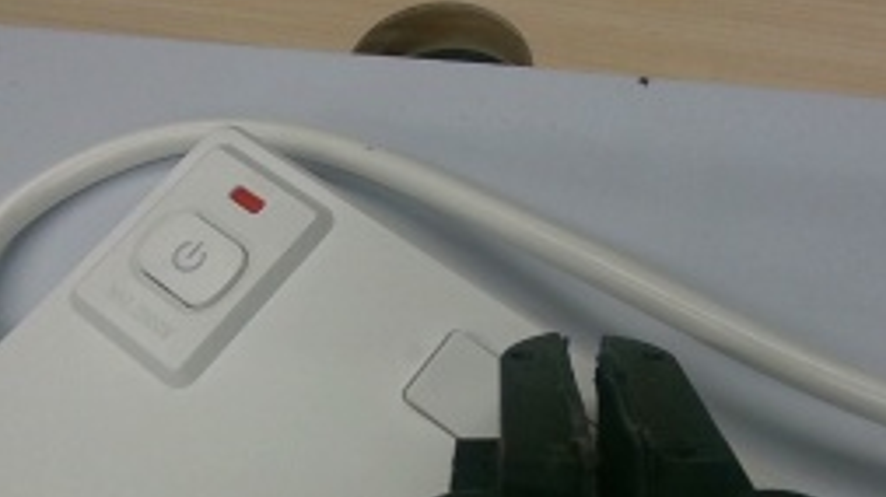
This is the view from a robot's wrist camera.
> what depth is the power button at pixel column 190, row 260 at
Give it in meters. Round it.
0.13 m
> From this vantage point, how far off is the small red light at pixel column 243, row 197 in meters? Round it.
0.13 m
